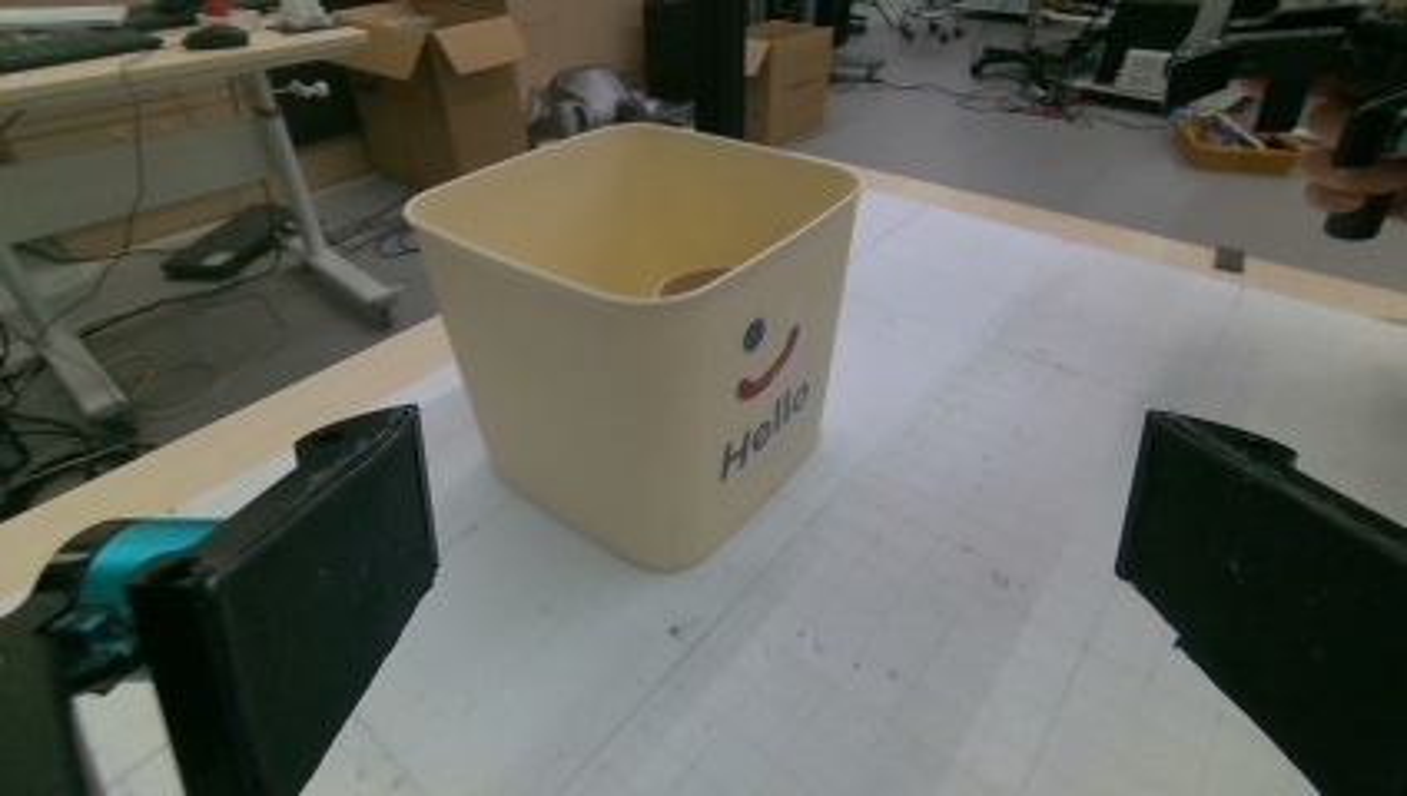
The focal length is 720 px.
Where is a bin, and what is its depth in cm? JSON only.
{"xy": [638, 253], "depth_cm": 42.5}
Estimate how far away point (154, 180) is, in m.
1.624
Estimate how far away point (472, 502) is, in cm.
36.1
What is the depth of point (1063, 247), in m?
0.586
